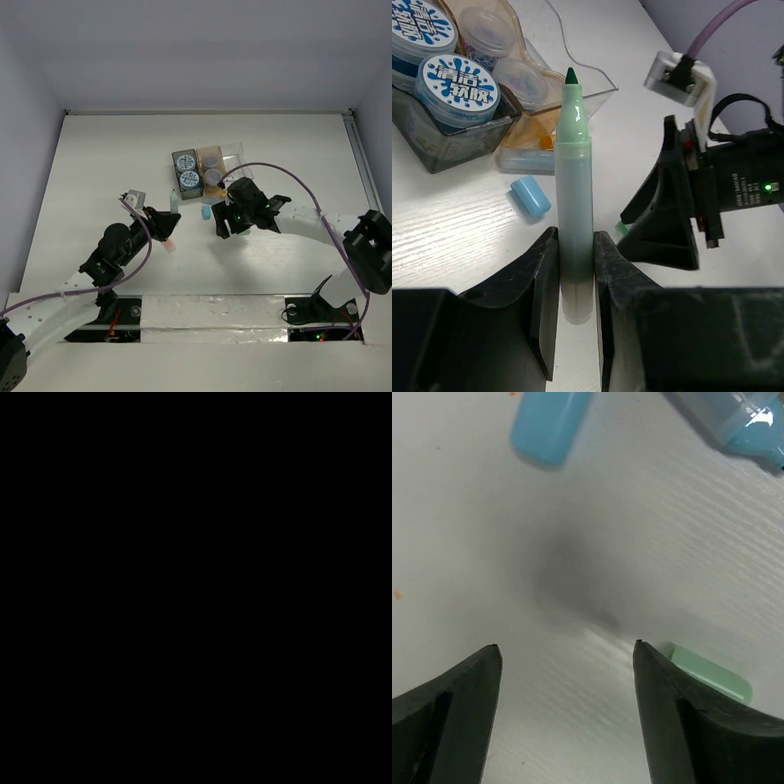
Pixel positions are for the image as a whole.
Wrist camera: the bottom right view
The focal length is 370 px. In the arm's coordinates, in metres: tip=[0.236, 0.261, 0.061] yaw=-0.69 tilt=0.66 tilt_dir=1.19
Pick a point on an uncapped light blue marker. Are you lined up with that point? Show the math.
Uncapped light blue marker: pixel (721, 406)
Going straight down, the gripper lands at: (583, 627)
Gap right in the picture ≈ 0.054 m
Gap up in the picture ≈ 0.089 m
Picture right, in the arm's axes = (cos(yaw), sin(yaw)) = (cos(-0.69), sin(-0.69)) = (0.771, -0.637)
Picture up, in the arm's axes = (-sin(yaw), cos(yaw)) = (0.637, 0.771)
Move = gap right × picture right + gap up × picture up = 0.054 × (0.771, -0.637) + 0.089 × (0.637, 0.771) = (0.098, 0.034) m
Goal = tip + move = (0.236, 0.261) + (0.098, 0.034) = (0.334, 0.295) m
Length of the move = √(0.098² + 0.034²) = 0.104 m
Lined up (within 0.02 m)? 0.104 ≥ 0.02, so no
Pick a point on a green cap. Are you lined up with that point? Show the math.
Green cap: pixel (709, 673)
Going straight down, the gripper lands at: (583, 627)
Gap right in the picture ≈ 0.059 m
Gap up in the picture ≈ -0.018 m
Picture right, in the arm's axes = (cos(yaw), sin(yaw)) = (cos(-0.69), sin(-0.69)) = (0.771, -0.637)
Picture up, in the arm's axes = (-sin(yaw), cos(yaw)) = (0.637, 0.771)
Move = gap right × picture right + gap up × picture up = 0.059 × (0.771, -0.637) + (-0.018) × (0.637, 0.771) = (0.034, -0.051) m
Goal = tip + move = (0.236, 0.261) + (0.034, -0.051) = (0.270, 0.210) m
Length of the move = √(0.034² + (-0.051)²) = 0.061 m
Lined up (within 0.02 m)? 0.061 ≥ 0.02, so no
